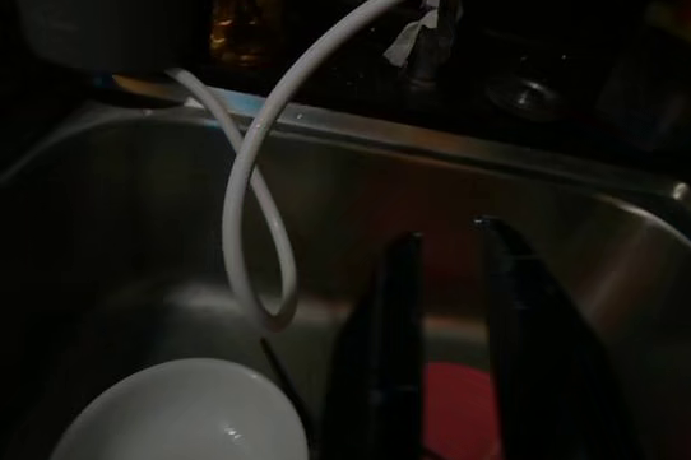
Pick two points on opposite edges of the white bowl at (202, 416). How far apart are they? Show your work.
True size ≈ 14.0 cm
Endpoints: (77, 416), (297, 416)
Apparent size = 297 - 77 = 220 px
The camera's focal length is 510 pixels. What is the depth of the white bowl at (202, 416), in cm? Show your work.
Distance = focal length × true size / apparent size = 510 × 14.0 / 220 = 32.5 cm
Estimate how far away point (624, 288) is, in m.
0.441
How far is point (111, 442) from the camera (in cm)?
32.7
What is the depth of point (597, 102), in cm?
50.7
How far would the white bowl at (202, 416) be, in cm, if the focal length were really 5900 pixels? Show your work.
Distance = focal length × true size / apparent size = 5900 × 14.0 / 220 = 375.5 cm
